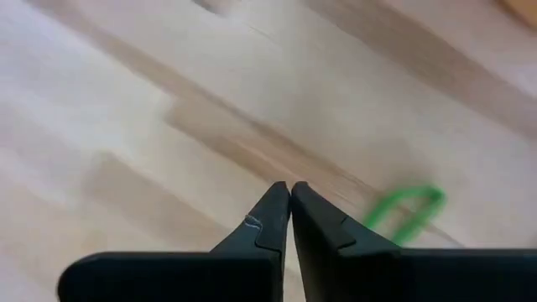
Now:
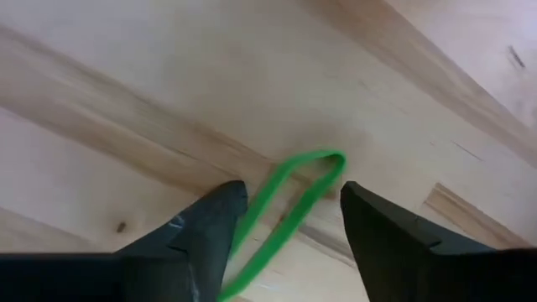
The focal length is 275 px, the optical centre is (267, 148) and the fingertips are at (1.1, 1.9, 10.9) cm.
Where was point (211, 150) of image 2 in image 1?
[332, 180]
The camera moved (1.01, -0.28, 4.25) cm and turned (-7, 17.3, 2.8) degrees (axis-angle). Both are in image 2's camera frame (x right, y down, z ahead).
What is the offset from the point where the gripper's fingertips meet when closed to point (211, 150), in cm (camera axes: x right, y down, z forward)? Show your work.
Same point in image 1: (332, 180)
Lens distortion: small
Corrected for the turn = (332, 180) rotated by (7, -17.3, -2.8) degrees = (248, 145)
Shift in x = 248 − 211 = 37 px
Pixels from centre = 248 − 267 = -19 px
Depth = (focal length × move right − pixels from centre × move ahead) / shift = (275 × 1.01 − (-19) × 4.25) / 37 = (277.75 − (-80.75)) / 37 = 358.5 / 37 = 9.7 cm
Right of the camera = (x − centre x) × depth / focal length = (211 − 267) × 9.7 / 275 = -2.0 cm
Down from the camera = (y − centre y) × depth / focal length = (150 − 148) × 9.7 / 275 = 0.1 cm
Offset = (right, down, depth) − fingertips = (-2.0, 0.1, 9.7) − (1.1, 1.9, 10.9) = (-3.1, -1.8, -1.2) cm
Would the fingertips close on that exact spot? no
